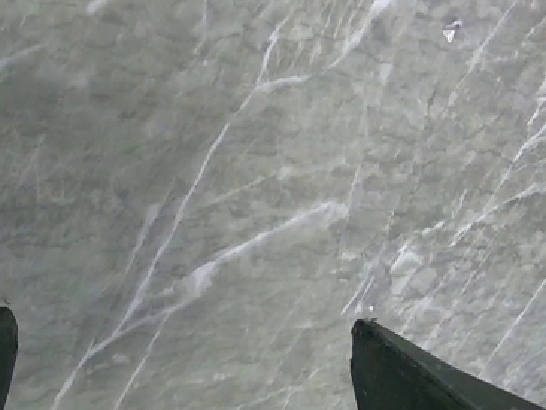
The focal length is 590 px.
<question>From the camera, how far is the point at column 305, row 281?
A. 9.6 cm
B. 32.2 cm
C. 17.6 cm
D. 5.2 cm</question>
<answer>B. 32.2 cm</answer>
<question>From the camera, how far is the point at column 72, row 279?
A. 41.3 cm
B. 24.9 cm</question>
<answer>B. 24.9 cm</answer>
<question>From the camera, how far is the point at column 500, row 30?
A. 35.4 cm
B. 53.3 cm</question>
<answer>A. 35.4 cm</answer>
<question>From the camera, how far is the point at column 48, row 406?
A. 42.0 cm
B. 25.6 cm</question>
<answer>B. 25.6 cm</answer>
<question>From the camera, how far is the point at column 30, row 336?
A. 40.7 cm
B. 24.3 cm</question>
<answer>B. 24.3 cm</answer>
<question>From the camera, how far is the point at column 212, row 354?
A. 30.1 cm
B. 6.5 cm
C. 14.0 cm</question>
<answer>A. 30.1 cm</answer>
